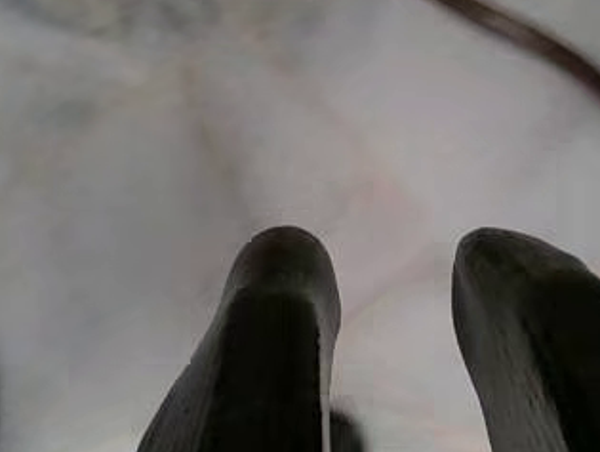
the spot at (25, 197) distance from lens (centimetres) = 74.4
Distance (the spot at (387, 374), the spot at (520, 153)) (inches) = 9.1
